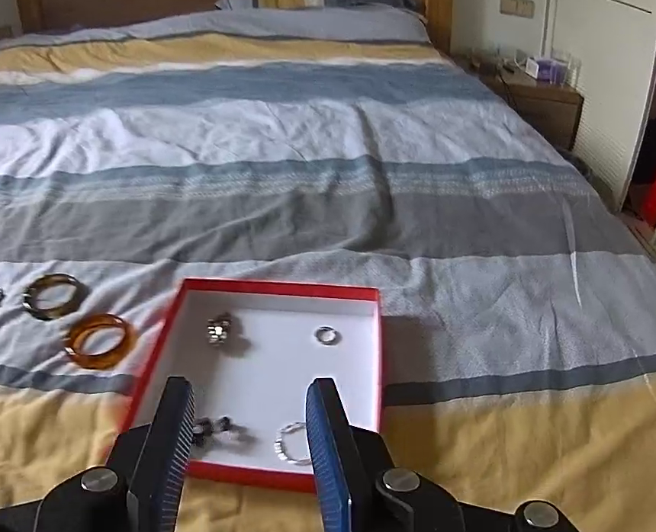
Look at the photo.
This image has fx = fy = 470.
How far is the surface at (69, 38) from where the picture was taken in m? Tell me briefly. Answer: Depth: 1.389m.
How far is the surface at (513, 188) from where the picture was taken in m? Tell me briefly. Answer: Depth: 0.704m.
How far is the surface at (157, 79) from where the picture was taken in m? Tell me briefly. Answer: Depth: 1.178m.
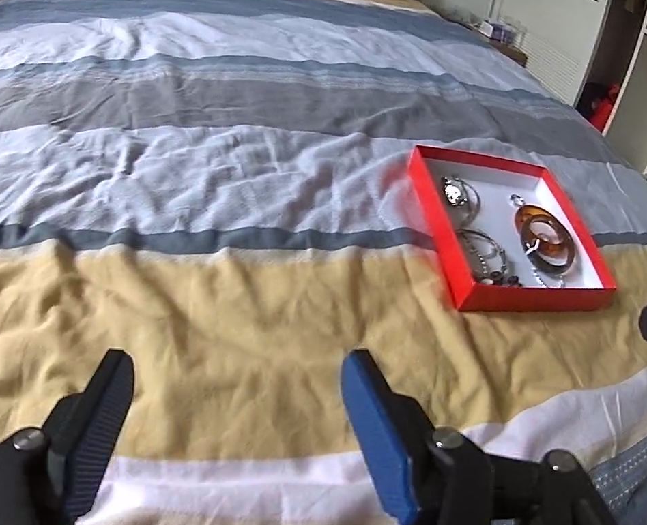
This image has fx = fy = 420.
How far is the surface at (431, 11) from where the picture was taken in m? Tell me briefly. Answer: Depth: 1.321m.
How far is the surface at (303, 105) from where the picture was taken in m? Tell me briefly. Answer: Depth: 0.556m.
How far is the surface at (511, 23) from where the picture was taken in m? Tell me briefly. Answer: Depth: 1.772m.
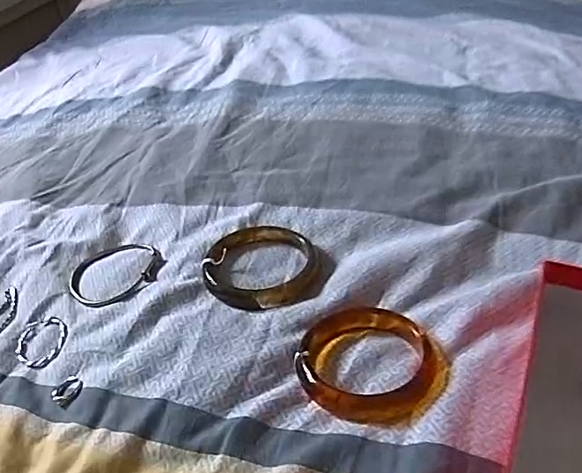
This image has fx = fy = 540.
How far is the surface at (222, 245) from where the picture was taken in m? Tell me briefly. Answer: Depth: 0.377m.
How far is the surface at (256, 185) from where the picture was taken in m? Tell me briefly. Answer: Depth: 0.437m.
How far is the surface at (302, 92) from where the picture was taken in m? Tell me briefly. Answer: Depth: 0.594m.
